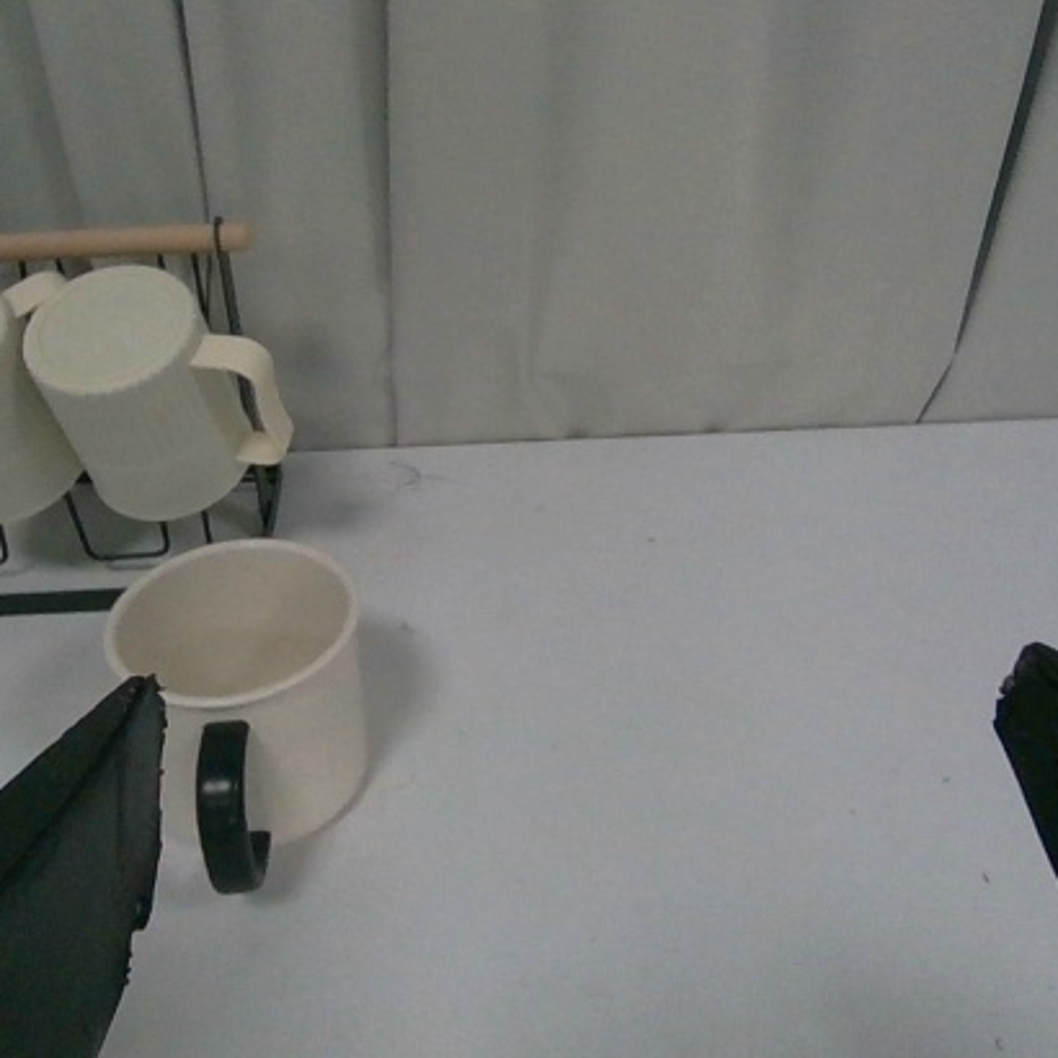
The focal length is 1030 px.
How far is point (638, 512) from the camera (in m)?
0.590
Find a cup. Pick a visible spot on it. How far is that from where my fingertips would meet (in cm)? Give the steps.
Where the fingertips would meet: at (538, 682), depth: about 10.0 cm
Cup: at (241, 630), depth: about 44.1 cm
Ahead = object depth - fingertip depth = 44.1 - 10.0 = 34.1 cm
Right of the fingertips: about -10.1 cm
Down from the fingertips: about 5.5 cm
Distance = sqrt(ahead^2 + right^2 + down^2) = sqrt(34.1^2 + (-10.1)^2 + 5.5^2) = 36.0 cm
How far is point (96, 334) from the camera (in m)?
0.433
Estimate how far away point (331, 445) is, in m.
0.651
